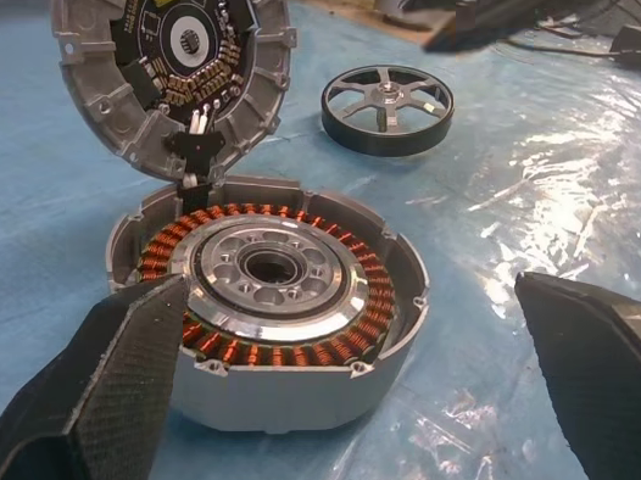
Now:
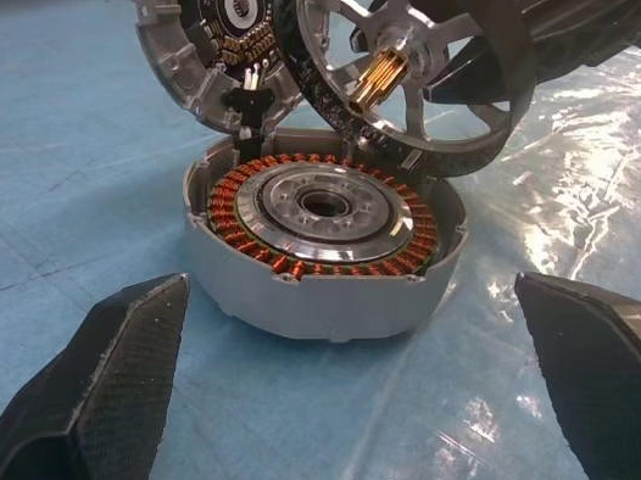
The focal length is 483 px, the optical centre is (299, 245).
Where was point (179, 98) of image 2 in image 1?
[112, 143]
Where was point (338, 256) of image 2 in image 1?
[279, 334]
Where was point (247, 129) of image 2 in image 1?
[193, 177]
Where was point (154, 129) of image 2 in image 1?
[100, 164]
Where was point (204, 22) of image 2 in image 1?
[144, 59]
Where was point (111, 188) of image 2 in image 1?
[41, 232]
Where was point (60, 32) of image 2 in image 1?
[13, 50]
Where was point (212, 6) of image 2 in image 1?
[155, 42]
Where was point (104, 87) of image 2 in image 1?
[51, 113]
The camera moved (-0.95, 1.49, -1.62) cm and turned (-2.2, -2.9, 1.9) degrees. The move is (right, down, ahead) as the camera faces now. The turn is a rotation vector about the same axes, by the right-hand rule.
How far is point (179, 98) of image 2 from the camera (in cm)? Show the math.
Same point in image 1: (112, 143)
Lens distortion: small
Without the rotation = (112, 143) rotated by (2.2, 2.9, -1.9) degrees = (135, 131)
Shift in x = 135 - 179 = -44 px
Pixels from centre = 135 - 299 = -164 px
Depth = (focal length · move right - pixels from centre · move ahead) / shift = (483 · (-0.95) - (-164) · (-1.62)) / (-44) = (-458.85 - 265.68) / (-44) = -724.53 / (-44) = 16.5 cm
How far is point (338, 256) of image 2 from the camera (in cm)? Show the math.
Same point in image 1: (279, 334)
Lens distortion: small
Without the rotation = (279, 334) rotated by (2.2, 2.9, -1.9) degrees = (306, 315)
Shift in y = 315 - 256 = 59 px
Pixels from centre = 315 - 245 = 70 px
Depth = (focal length · move down - pixels from centre · move ahead) / shift = (483 · 1.49 - 70 · (-1.62)) / 59 = (719.67 - (-113.4)) / 59 = 833.07 / 59 = 14.1 cm
